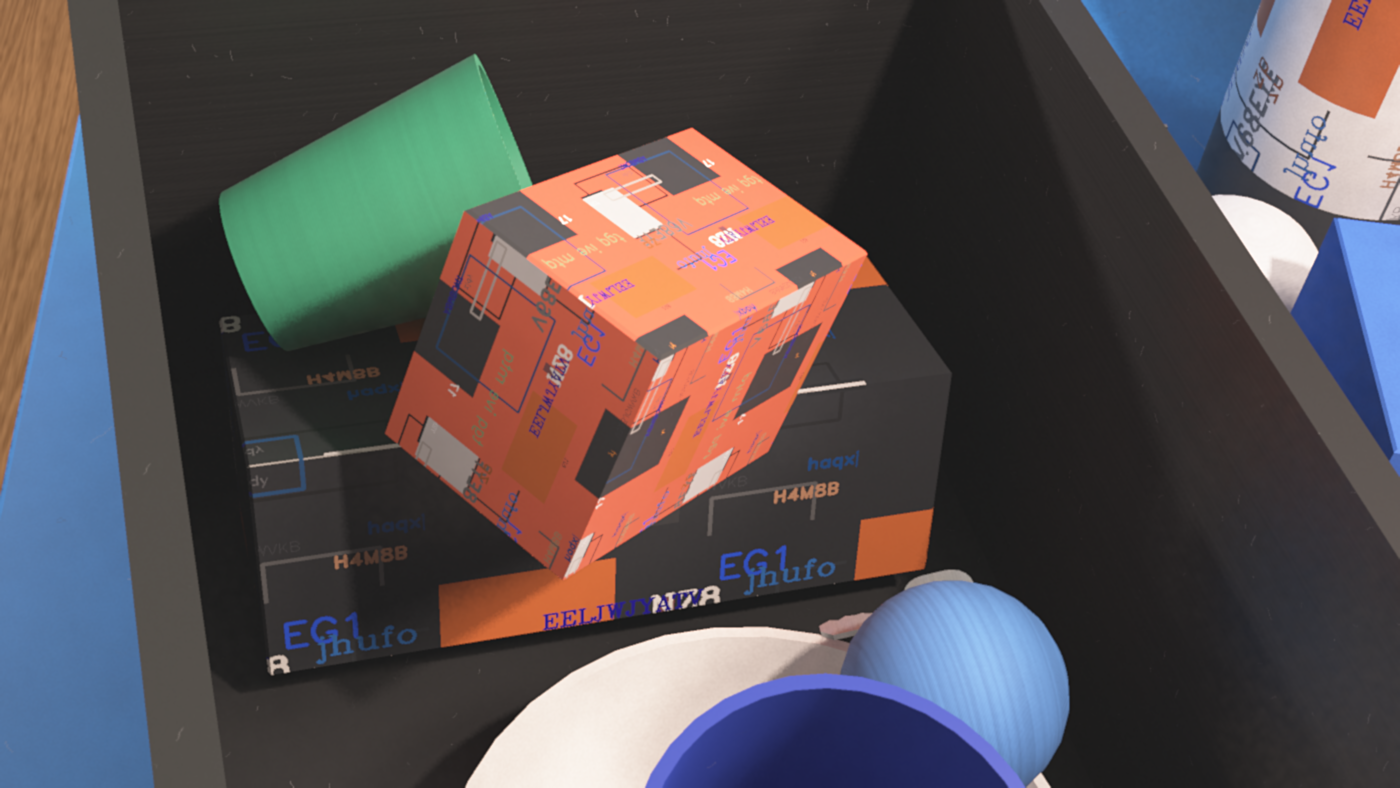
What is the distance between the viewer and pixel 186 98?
21.34 inches

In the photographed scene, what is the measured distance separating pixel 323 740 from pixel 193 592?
184 millimetres

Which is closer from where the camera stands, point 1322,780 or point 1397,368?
point 1322,780

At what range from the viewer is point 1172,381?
482mm

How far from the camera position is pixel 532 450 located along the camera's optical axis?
0.454 metres

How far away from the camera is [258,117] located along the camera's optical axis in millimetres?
554

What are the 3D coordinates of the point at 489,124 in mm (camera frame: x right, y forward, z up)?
(-53, 497, 68)

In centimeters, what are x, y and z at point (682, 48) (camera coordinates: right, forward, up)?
(-0.5, 57.8, 10.2)

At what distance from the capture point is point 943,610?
1.546 ft

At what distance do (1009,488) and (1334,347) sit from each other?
10.4cm

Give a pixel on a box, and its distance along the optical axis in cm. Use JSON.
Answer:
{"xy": [618, 343], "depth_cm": 43.0}

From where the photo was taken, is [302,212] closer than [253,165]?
Yes

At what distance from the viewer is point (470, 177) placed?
0.497m

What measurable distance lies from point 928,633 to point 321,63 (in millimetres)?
233

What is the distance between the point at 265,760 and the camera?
0.531m

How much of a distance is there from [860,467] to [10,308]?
1147 millimetres

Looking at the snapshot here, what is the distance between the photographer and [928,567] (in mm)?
603

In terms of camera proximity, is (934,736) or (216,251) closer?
(934,736)

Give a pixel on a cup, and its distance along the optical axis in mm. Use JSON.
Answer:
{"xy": [371, 210], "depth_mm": 500}
